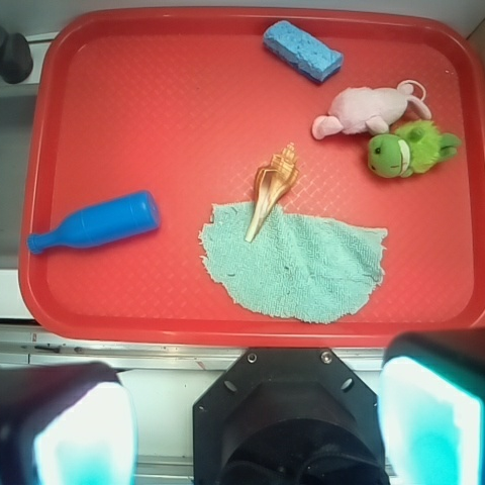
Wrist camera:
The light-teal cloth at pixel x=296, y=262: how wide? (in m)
Around 0.089 m across.
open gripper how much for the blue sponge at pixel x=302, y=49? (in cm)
I'd put it at 3.2 cm.
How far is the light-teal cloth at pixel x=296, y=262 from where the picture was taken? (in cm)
The depth is 27.9 cm.
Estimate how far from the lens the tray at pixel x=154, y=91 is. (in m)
0.295 m from the camera.
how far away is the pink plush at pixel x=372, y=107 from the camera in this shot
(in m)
0.269 m or so.
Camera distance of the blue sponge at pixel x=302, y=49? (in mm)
Looks like 285 mm.
